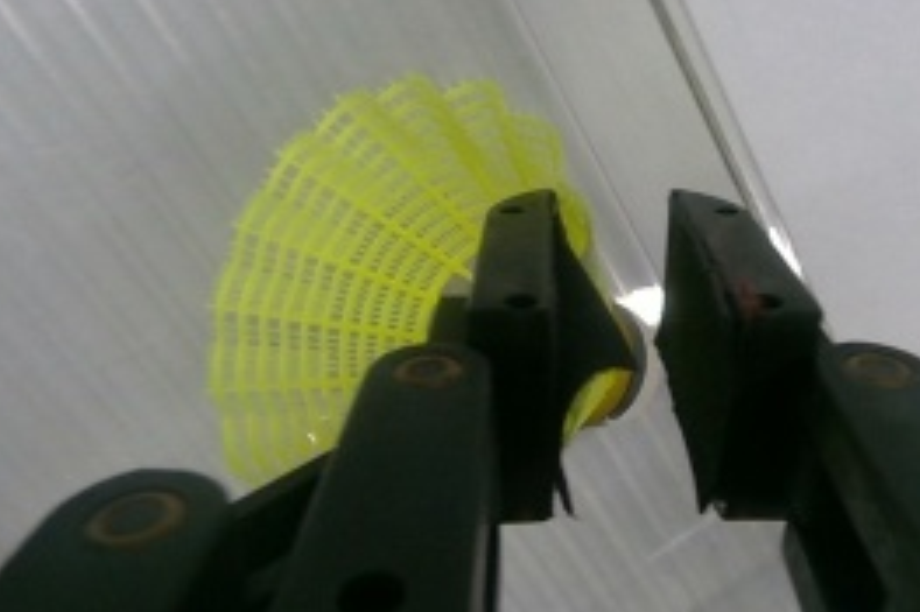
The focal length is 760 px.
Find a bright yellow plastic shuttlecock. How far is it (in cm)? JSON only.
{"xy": [358, 281], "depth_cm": 13.0}
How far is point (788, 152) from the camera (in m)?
0.174
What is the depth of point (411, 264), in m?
0.129
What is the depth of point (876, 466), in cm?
6.6
